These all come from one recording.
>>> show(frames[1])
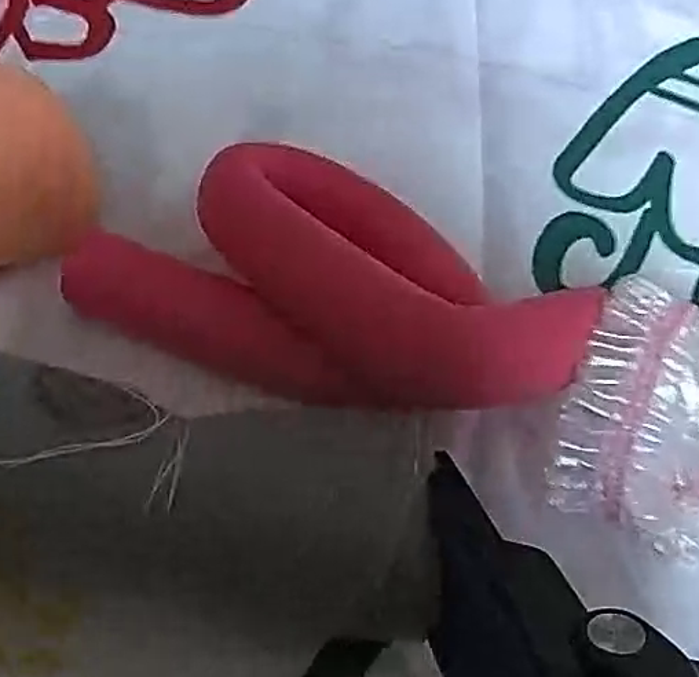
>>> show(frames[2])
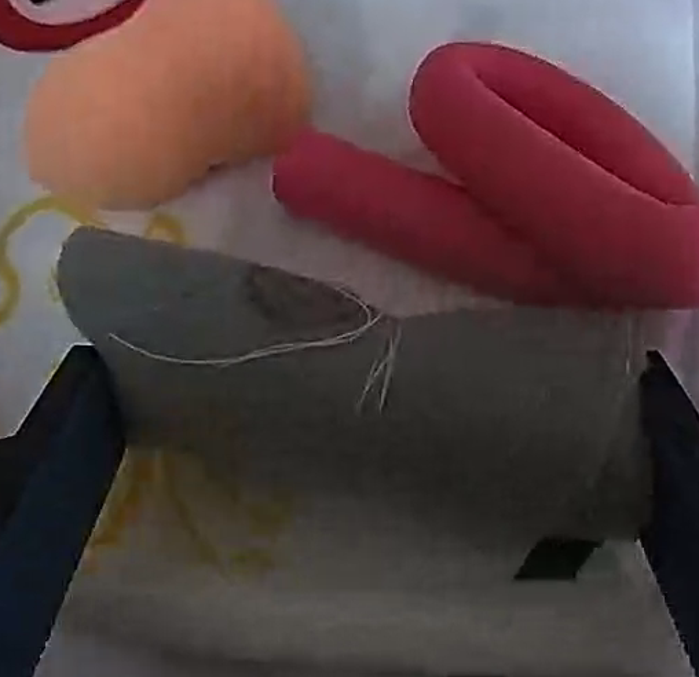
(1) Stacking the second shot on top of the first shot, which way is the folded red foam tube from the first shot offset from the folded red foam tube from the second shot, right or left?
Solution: left
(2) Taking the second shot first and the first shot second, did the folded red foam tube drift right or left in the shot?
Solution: left
